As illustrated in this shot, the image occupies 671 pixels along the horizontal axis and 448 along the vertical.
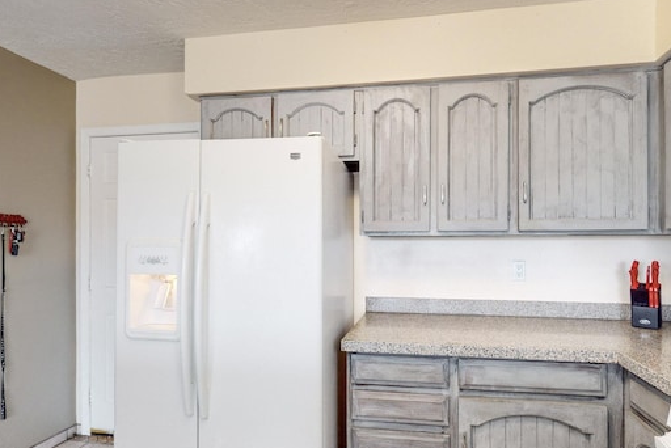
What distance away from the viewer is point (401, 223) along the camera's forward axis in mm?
2033

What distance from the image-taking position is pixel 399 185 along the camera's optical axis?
6.71 ft

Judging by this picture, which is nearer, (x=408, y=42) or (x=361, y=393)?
(x=361, y=393)

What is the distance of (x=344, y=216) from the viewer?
6.84 feet

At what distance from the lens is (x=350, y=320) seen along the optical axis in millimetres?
2161

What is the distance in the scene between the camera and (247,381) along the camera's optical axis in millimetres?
1638

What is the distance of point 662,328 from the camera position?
1769mm

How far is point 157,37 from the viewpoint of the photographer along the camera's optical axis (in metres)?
2.39

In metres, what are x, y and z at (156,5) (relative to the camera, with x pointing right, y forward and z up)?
(-0.84, 2.07, 1.03)

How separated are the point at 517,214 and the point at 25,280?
2889 millimetres

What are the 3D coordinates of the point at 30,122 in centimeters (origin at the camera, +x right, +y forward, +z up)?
(-188, 275, 62)

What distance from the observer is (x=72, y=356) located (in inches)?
115

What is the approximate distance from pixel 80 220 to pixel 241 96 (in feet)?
5.24

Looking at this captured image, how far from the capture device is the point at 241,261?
167 centimetres

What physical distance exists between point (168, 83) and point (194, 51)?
643 mm

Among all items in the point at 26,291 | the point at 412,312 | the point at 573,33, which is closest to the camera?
the point at 573,33

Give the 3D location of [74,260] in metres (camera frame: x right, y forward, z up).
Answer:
(-1.80, 2.99, -0.26)

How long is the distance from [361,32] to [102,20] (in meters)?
1.32

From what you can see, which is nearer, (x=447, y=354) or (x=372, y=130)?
(x=447, y=354)

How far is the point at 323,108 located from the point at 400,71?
432 millimetres

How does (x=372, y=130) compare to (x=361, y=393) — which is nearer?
(x=361, y=393)

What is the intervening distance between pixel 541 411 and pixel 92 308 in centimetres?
286

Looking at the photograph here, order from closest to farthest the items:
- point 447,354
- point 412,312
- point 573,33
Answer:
point 447,354 < point 573,33 < point 412,312
